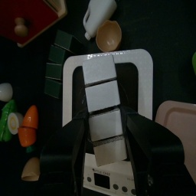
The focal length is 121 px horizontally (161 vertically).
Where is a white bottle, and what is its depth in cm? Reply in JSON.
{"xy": [99, 14], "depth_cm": 21.2}
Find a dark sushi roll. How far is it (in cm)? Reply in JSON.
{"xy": [55, 65], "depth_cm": 24.5}
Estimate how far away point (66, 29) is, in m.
0.273
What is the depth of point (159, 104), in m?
0.200
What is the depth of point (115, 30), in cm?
21.2
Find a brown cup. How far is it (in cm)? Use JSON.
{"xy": [108, 34], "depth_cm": 21.9}
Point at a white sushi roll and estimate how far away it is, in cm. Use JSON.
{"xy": [102, 99], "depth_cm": 13.1}
